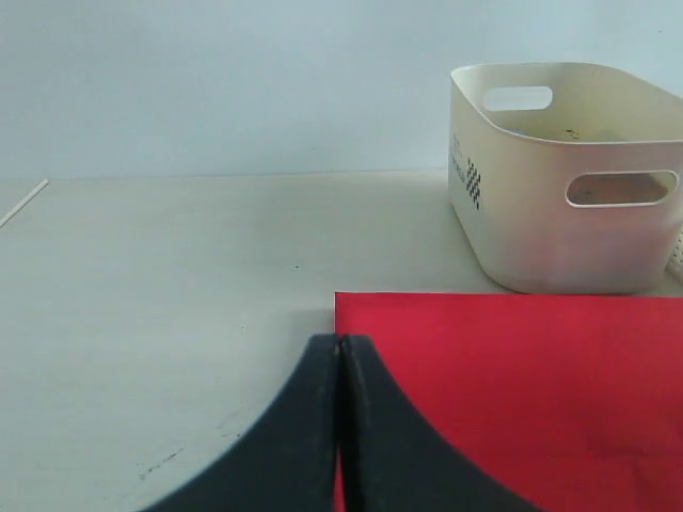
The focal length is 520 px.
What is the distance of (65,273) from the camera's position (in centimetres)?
50.7

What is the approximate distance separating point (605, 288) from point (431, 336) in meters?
0.167

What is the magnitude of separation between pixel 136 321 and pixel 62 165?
1.173 ft

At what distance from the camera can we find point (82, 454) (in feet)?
1.079

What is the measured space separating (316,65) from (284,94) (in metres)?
0.053

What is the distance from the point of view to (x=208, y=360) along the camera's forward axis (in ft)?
1.309

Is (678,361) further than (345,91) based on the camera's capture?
No

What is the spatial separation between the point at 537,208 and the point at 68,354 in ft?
1.241

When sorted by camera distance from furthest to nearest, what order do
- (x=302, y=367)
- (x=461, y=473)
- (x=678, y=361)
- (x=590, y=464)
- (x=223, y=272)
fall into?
(x=223, y=272) → (x=678, y=361) → (x=590, y=464) → (x=302, y=367) → (x=461, y=473)

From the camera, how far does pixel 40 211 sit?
62.3 centimetres

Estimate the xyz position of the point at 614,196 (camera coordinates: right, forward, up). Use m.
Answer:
(0.235, 0.453, 0.031)

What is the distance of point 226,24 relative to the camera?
0.611 meters

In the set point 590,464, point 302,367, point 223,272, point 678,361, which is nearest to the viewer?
point 302,367

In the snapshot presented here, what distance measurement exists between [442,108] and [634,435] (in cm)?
45.7

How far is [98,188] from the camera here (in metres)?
0.678

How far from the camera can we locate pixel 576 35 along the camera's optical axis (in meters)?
0.636

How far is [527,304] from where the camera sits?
42.2 centimetres

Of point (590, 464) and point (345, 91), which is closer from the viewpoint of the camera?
point (590, 464)

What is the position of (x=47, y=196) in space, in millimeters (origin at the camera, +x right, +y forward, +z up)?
(-363, 658, 45)

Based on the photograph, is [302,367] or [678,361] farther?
[678,361]

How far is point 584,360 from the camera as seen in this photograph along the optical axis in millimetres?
369

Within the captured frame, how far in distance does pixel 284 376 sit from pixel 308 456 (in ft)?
1.056

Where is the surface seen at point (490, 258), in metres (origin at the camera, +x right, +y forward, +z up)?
(0.132, 0.463, -0.023)
